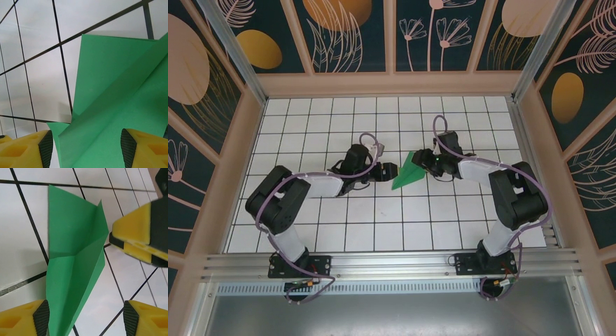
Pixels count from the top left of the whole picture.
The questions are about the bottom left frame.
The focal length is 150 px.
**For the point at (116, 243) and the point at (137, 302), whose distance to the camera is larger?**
It would be the point at (116, 243).

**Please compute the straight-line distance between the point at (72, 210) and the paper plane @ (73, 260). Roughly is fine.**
Estimated: 73 mm.

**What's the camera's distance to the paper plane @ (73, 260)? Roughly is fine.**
The paper plane @ (73, 260) sits about 171 mm away.

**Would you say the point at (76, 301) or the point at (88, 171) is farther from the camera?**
I think the point at (88, 171).

